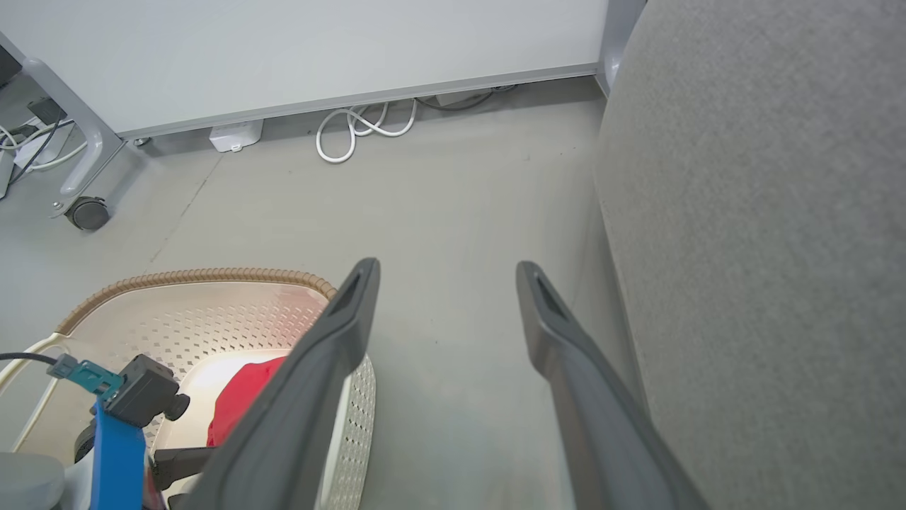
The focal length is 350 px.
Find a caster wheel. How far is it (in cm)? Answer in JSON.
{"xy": [88, 212], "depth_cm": 60.3}
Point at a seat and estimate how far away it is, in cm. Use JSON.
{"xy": [764, 248], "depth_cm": 13.0}
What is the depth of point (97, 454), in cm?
17.5
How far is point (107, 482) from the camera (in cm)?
16.8
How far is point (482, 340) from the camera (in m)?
0.405
